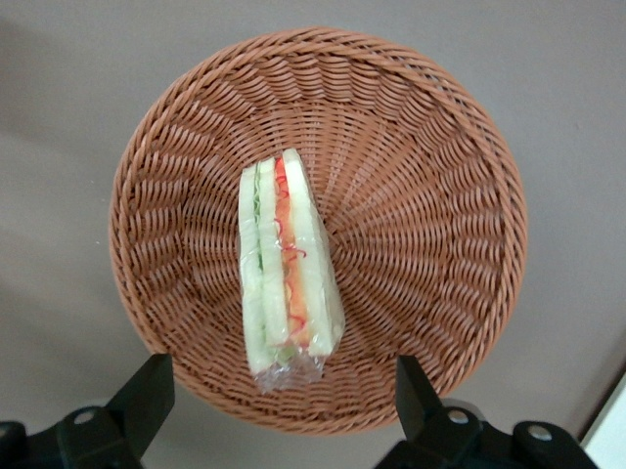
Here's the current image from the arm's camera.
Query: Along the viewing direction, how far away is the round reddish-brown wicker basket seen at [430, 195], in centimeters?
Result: 29.2 centimeters.
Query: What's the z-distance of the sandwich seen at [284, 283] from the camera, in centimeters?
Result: 21.8 centimeters.
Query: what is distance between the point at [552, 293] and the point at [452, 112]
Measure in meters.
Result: 0.189 meters.
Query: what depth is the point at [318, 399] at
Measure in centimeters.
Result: 31.0 centimeters.
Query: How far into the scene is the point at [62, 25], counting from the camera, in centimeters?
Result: 29.2 centimeters.
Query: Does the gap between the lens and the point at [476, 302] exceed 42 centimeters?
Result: No.
